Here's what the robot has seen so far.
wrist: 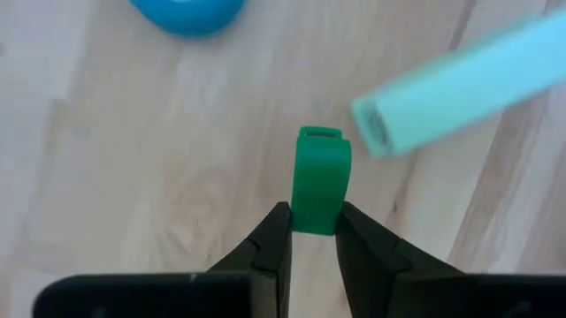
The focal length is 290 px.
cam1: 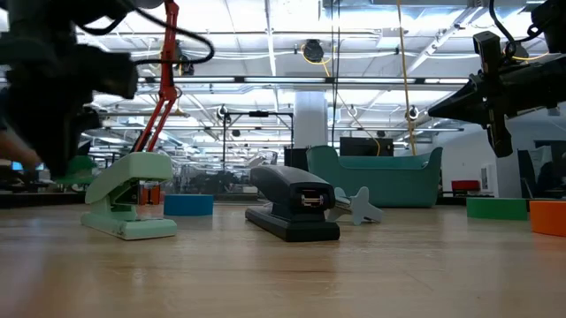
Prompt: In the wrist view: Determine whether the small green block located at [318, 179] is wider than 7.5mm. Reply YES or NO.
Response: YES.

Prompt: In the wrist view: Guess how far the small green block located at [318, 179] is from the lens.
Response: Roughly 92mm.

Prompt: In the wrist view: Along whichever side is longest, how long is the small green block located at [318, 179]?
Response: Roughly 39mm.

